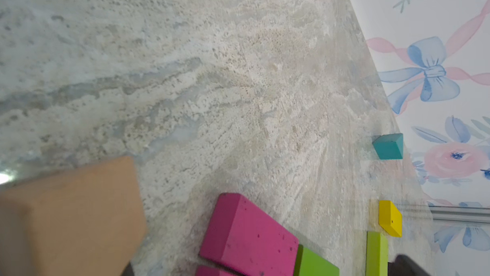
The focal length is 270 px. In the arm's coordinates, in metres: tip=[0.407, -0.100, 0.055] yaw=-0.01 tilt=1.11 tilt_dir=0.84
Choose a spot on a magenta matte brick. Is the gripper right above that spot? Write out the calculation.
Magenta matte brick: at (246, 243)
Where the gripper would land: (187, 251)
Offset right in the image ≈ 0.022 m
Offset up in the image ≈ 0.001 m
Image right, in the arm's axes = (cos(yaw), sin(yaw)) = (cos(-0.01), sin(-0.01)) = (1.000, -0.010)
Image up, in the arm's axes = (-sin(yaw), cos(yaw)) = (0.010, 1.000)
Move = offset right × image right + offset up × image up = 0.022 × (1.000, -0.010) + 0.001 × (0.010, 1.000) = (0.022, 0.001) m
Goal = tip + move = (0.407, -0.100) + (0.022, 0.001) = (0.429, -0.099) m
Distance to move = √(0.022² + 0.001²) = 0.022 m
Lined up (within 0.02 m)? 0.022 ≥ 0.02, so no
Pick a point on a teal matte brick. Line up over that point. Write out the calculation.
Teal matte brick: at (388, 145)
Where the gripper would land: (187, 251)
Offset right in the image ≈ 0.306 m
Offset up in the image ≈ 0.079 m
Image right, in the arm's axes = (cos(yaw), sin(yaw)) = (cos(-0.01), sin(-0.01)) = (1.000, -0.010)
Image up, in the arm's axes = (-sin(yaw), cos(yaw)) = (0.010, 1.000)
Move = offset right × image right + offset up × image up = 0.306 × (1.000, -0.010) + 0.079 × (0.010, 1.000) = (0.307, 0.076) m
Goal = tip + move = (0.407, -0.100) + (0.307, 0.076) = (0.714, -0.024) m
Distance to move = √(0.307² + 0.076²) = 0.316 m
Lined up already (within 0.02 m)? 0.316 ≥ 0.02, so no
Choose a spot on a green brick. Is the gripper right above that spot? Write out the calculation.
Green brick: at (315, 274)
Where the gripper would land: (187, 251)
Offset right in the image ≈ 0.092 m
Offset up in the image ≈ -0.025 m
Image right, in the arm's axes = (cos(yaw), sin(yaw)) = (cos(-0.01), sin(-0.01)) = (1.000, -0.010)
Image up, in the arm's axes = (-sin(yaw), cos(yaw)) = (0.010, 1.000)
Move = offset right × image right + offset up × image up = 0.092 × (1.000, -0.010) + (-0.025) × (0.010, 1.000) = (0.092, -0.026) m
Goal = tip + move = (0.407, -0.100) + (0.092, -0.026) = (0.499, -0.126) m
Distance to move = √(0.092² + (-0.026)²) = 0.096 m
Lined up (within 0.02 m)? 0.096 ≥ 0.02, so no
